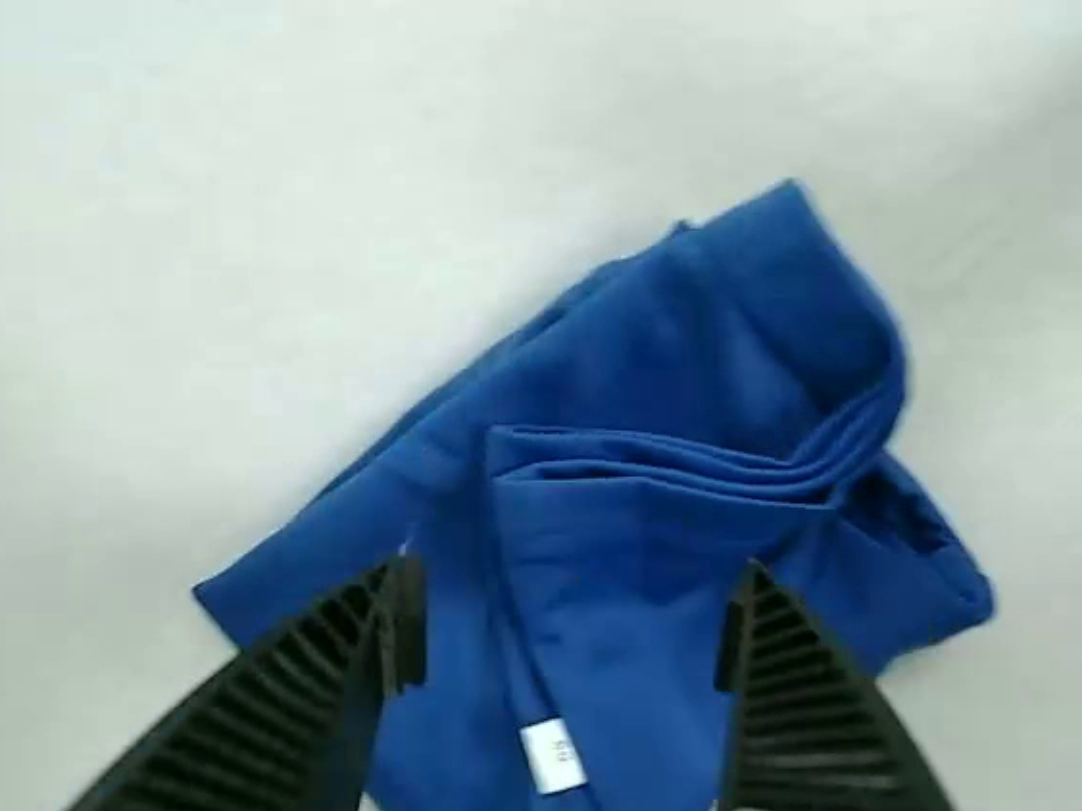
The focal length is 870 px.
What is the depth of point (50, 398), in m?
0.245
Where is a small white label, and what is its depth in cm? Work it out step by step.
Position in the image: (554, 756)
Endpoints: (541, 723), (564, 790)
Size in pixels = sqrt((564 - 541)^2 + (790 - 723)^2) = 71 px
Real size ≈ 1.8 cm
Distance = focal length * real size / size in pixels = 870 * 1.8 / 71 = 22.1 cm
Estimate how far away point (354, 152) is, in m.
0.228
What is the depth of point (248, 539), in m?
0.242
